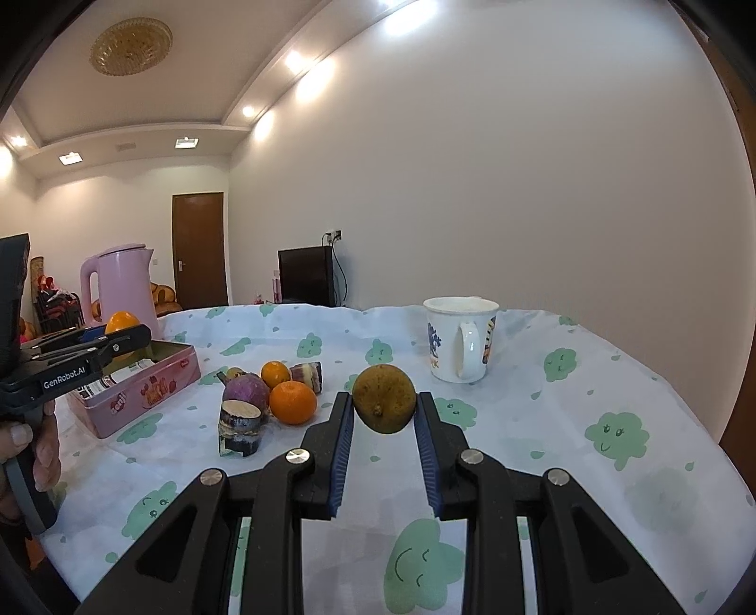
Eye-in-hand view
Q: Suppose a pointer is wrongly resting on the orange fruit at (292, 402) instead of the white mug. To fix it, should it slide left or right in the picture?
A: Right.
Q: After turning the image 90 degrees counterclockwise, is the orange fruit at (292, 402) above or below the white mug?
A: Below.
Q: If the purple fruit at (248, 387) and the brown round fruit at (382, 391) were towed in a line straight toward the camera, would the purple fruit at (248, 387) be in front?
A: No.
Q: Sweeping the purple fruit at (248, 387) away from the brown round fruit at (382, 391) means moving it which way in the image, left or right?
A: Left.
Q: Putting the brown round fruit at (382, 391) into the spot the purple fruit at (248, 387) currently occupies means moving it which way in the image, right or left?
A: Left.
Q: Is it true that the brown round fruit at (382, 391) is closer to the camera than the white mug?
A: Yes.
